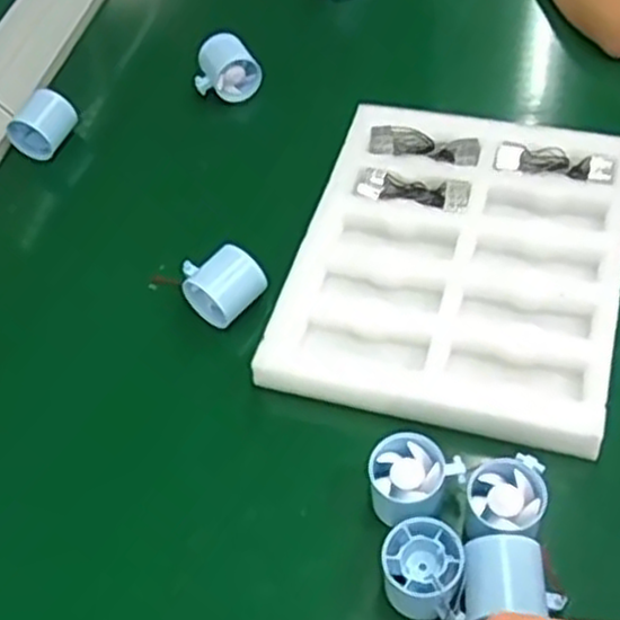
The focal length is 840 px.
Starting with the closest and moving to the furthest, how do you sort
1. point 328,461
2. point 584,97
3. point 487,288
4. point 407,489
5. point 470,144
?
point 407,489 → point 328,461 → point 487,288 → point 470,144 → point 584,97

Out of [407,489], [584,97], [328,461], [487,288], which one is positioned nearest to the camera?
[407,489]

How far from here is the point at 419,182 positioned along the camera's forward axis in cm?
80.2

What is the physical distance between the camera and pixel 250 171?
3.277ft

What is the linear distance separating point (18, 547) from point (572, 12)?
81.7 cm

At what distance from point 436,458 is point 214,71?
1.799ft

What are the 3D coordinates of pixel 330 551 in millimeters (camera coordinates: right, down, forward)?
(15, 178, 616)

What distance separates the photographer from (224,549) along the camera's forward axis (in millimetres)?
642

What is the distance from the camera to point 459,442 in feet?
2.166

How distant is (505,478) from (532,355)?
0.430 ft

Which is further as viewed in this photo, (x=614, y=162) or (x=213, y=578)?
(x=614, y=162)

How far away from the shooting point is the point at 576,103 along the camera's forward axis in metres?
1.013

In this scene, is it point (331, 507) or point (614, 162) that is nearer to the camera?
point (331, 507)

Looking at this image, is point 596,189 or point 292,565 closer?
point 292,565

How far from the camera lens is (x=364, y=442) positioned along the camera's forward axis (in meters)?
0.671

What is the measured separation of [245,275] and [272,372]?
0.360 feet

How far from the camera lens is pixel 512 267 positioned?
0.746 metres

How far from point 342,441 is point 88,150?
0.503 metres

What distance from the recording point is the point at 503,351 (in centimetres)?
69.5

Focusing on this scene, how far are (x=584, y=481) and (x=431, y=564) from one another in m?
0.148

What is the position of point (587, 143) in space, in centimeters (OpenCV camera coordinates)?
(26.9, -16.1, 80.1)

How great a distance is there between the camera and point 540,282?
729 millimetres

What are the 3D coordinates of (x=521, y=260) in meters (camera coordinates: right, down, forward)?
(0.191, -0.044, 0.750)
